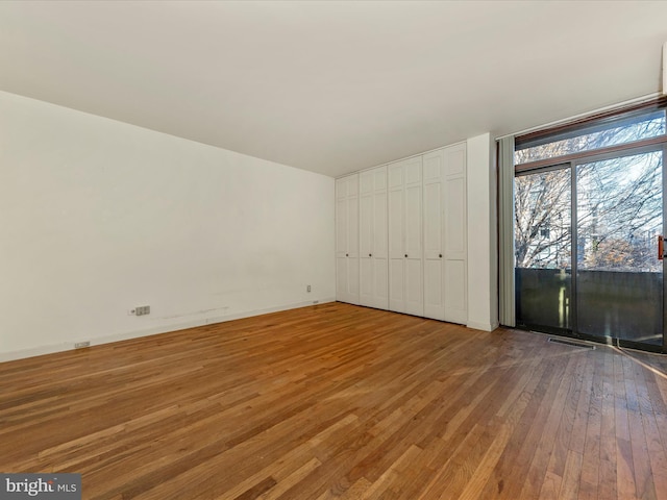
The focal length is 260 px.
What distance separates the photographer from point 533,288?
3746 millimetres

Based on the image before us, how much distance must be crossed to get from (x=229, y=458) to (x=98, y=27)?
3.04m

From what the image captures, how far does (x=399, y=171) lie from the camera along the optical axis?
4.79 m

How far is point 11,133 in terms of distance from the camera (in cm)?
280

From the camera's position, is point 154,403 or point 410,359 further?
point 410,359

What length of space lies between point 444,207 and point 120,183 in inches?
181

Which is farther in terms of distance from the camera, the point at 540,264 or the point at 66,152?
the point at 540,264

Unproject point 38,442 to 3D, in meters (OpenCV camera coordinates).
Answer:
(-1.76, 1.15, 1.57)

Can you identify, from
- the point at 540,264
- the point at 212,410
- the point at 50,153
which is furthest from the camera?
the point at 540,264

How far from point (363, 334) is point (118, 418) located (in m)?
2.58

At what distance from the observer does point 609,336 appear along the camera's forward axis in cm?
315

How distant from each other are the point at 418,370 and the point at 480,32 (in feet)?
9.26

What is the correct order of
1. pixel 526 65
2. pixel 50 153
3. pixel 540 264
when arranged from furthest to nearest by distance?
pixel 540 264 > pixel 50 153 > pixel 526 65

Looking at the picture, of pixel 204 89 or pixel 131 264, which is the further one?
pixel 131 264

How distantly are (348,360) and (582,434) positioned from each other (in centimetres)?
176

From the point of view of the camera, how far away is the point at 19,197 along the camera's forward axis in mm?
2834

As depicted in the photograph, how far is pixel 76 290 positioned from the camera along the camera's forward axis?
312 cm

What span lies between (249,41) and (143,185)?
260 centimetres

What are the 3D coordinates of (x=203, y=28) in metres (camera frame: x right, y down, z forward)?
(-0.95, -1.62, 1.93)

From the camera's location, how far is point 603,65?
2322mm

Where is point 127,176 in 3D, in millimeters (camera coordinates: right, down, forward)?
(-2716, -969, 3471)

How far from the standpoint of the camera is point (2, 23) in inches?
74.6

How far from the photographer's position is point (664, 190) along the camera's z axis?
2.81 m
